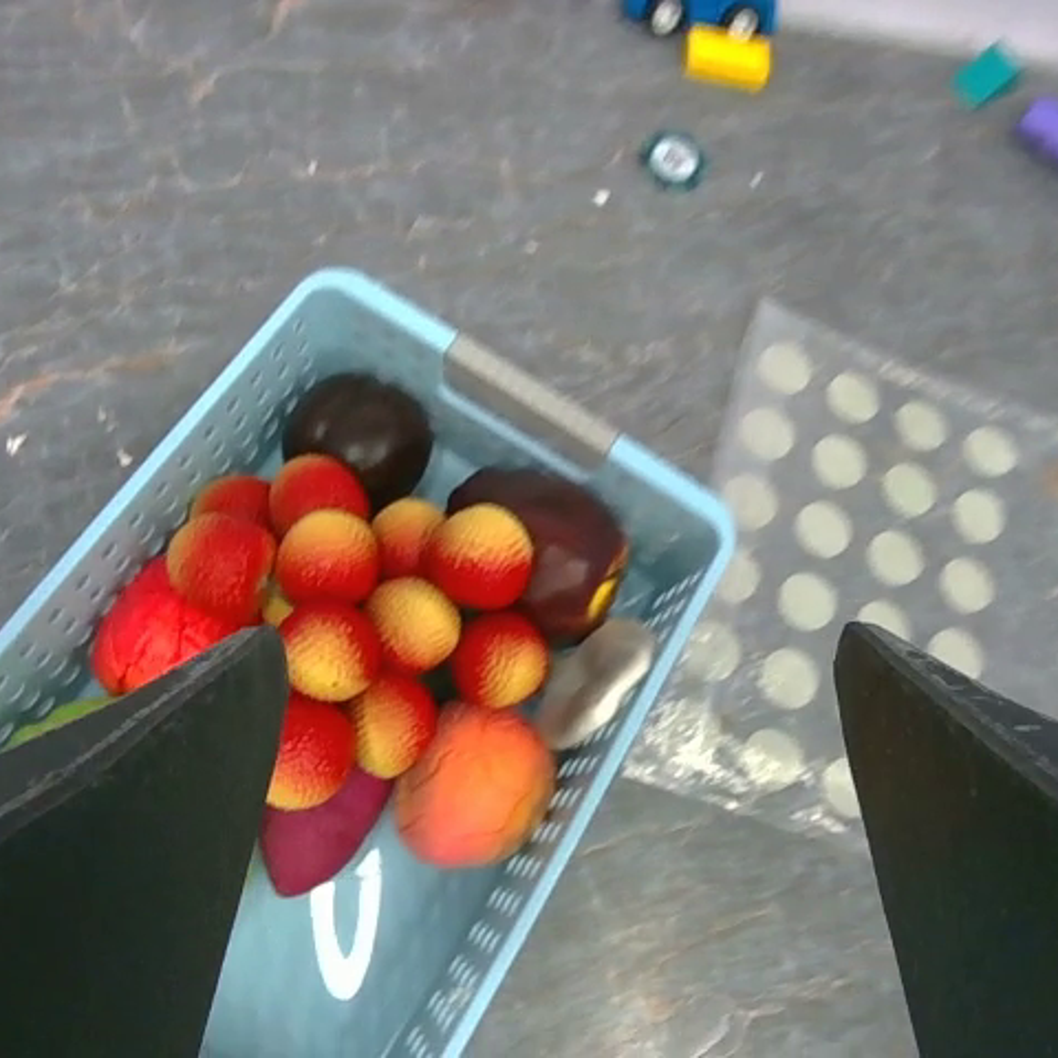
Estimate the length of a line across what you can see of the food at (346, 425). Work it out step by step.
True span ≈ 5.9 cm
Endpoints: (300, 401), (425, 467)
Apparent span = sqrt((425 - 300)^2 + (467 - 401)^2) = 141 px
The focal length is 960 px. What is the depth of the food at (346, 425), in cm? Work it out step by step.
Distance = focal length * true span / apparent span = 960 * 5.9 / 141 = 40.2 cm
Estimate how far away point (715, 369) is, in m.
0.514
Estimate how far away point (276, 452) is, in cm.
44.1
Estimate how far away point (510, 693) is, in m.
0.358
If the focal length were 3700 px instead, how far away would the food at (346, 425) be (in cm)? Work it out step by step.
Distance = focal length * true span / apparent span = 3700 * 5.9 / 141 = 154.8 cm
